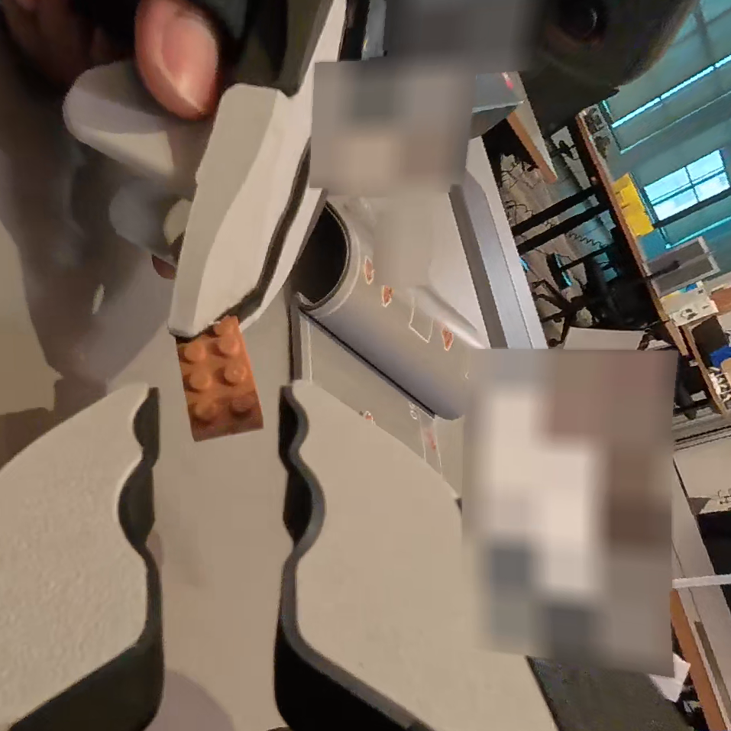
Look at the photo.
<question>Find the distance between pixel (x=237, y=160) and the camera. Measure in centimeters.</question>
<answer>13.7 cm</answer>
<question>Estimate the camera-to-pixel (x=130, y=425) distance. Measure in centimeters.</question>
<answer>10.2 cm</answer>
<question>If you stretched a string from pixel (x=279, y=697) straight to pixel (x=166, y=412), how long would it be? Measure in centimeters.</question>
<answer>13.5 cm</answer>
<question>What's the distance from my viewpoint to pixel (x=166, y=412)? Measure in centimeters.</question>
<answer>19.2 cm</answer>
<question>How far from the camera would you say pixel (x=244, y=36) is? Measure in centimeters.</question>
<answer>14.8 cm</answer>
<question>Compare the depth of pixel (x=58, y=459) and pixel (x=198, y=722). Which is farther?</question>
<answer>pixel (x=198, y=722)</answer>
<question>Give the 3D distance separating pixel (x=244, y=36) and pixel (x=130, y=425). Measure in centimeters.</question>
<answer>9.7 cm</answer>
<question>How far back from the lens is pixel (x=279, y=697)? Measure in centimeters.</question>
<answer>7.2 cm</answer>
